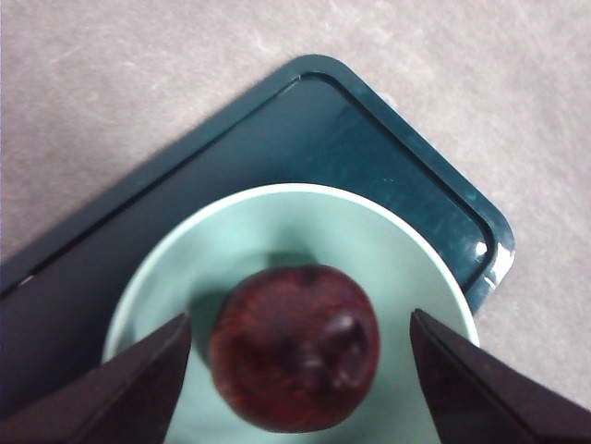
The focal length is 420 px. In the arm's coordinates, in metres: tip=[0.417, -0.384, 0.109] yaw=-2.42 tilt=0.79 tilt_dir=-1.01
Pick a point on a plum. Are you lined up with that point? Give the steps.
Plum: at (296, 347)
Where the gripper would land if it went straight down: (299, 330)
Offset right in the picture: about 0.000 m
Offset up in the picture: about -0.005 m
Picture right, in the arm's axes = (cos(yaw), sin(yaw)) = (cos(-2.42), sin(-2.42)) = (-0.751, -0.661)
Picture up, in the arm's axes = (-sin(yaw), cos(yaw)) = (0.661, -0.751)
Move = offset right * picture right + offset up * picture up = 0.000 * (-0.751, -0.661) + (-0.005) * (0.661, -0.751) = (-0.003, 0.004) m
Goal = tip + move = (0.417, -0.384) + (-0.003, 0.004) = (0.414, -0.380) m
Distance to move = sqrt((-0.003)^2 + 0.004^2) = 0.005 m
Lined up (within 0.02 m)? 0.005 < 0.02, so yes
